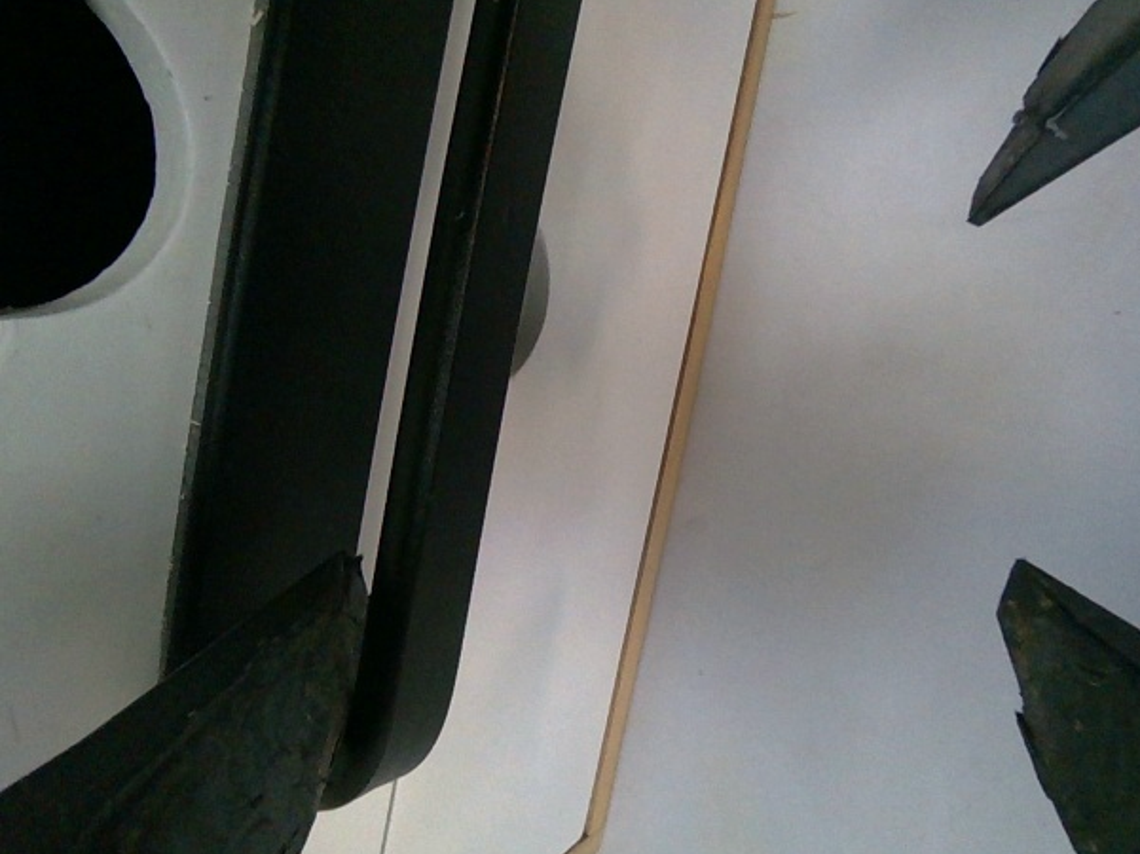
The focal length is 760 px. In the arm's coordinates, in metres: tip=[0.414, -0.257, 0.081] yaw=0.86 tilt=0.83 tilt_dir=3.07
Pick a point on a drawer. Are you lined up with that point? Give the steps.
Drawer: pixel (103, 473)
Spot straight below the gripper: (906, 558)
Offset right in the image ≈ -0.052 m
Offset up in the image ≈ 0.012 m
Image right, in the arm's axes = (cos(yaw), sin(yaw)) = (cos(0.86), sin(0.86)) = (0.652, 0.758)
Image up, in the arm's axes = (-sin(yaw), cos(yaw)) = (-0.758, 0.652)
Move = offset right · image right + offset up · image up = -0.052 · (0.652, 0.758) + 0.012 · (-0.758, 0.652) = (-0.043, -0.032) m
New position = tip + move = (0.414, -0.257) + (-0.043, -0.032) = (0.371, -0.289) m
Distance to move = √((-0.043)² + (-0.032)²) = 0.054 m
Lined up (within 0.02 m)? 0.054 ≥ 0.02, so no
